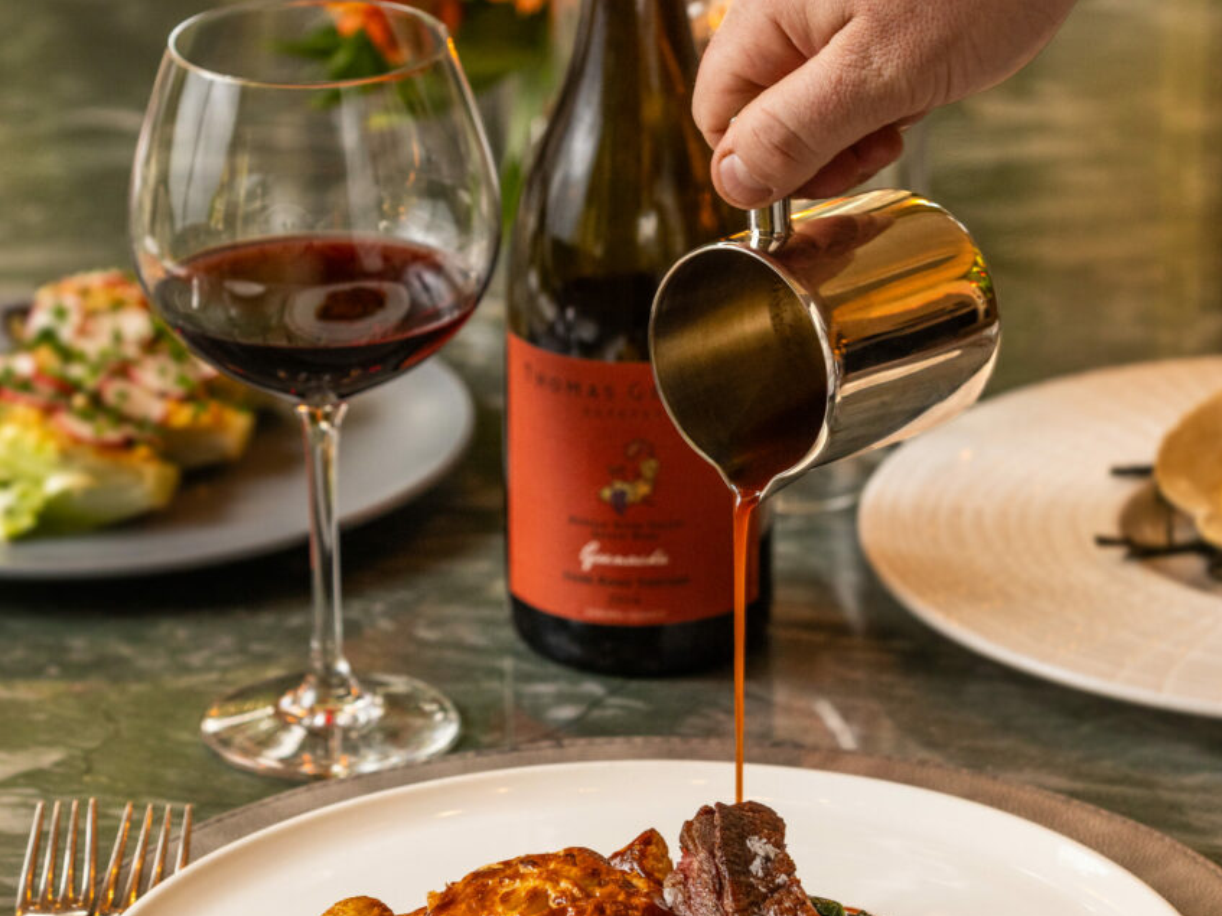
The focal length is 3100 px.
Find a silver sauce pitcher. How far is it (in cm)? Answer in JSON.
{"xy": [823, 335], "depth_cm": 78.9}
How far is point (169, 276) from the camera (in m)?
0.921
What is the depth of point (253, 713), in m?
0.980
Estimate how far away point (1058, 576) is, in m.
1.033
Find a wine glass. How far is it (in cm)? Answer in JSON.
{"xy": [316, 286], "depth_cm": 91.8}
